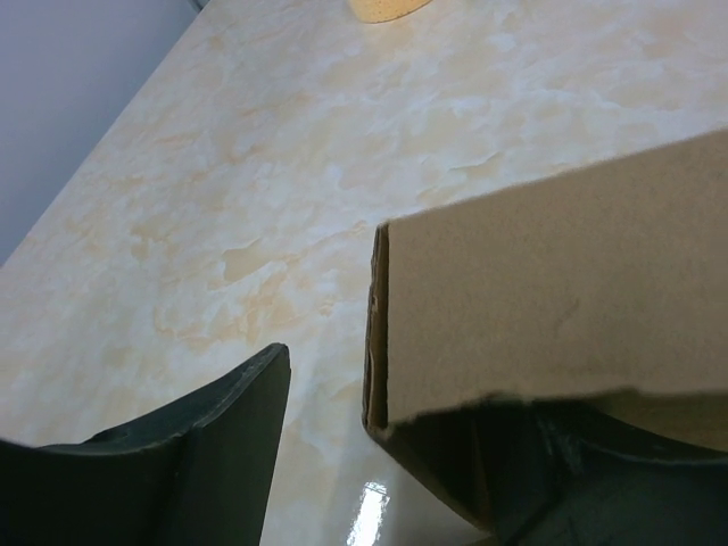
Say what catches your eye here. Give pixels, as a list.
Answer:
- paper box (557,296)

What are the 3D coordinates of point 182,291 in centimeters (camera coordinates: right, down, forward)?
(-12.0, 1.2, 28.4)

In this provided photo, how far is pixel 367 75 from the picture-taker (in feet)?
1.041

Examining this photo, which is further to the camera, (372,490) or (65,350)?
(65,350)

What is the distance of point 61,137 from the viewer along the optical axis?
51.3cm

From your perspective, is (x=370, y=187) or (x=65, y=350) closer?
(x=370, y=187)

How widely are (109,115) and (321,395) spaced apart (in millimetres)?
523

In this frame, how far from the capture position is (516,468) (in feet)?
0.307

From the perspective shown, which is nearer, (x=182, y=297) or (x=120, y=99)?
(x=182, y=297)

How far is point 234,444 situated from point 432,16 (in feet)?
1.061

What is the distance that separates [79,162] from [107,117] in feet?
0.229

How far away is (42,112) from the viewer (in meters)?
0.499

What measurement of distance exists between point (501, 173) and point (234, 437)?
17.5cm

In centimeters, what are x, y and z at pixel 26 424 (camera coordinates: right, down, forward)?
(-22.4, 9.8, 28.6)

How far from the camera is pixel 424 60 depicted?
295 millimetres

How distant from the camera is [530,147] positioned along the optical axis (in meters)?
0.218

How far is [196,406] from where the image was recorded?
7.8 cm

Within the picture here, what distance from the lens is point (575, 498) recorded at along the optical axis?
0.067 meters
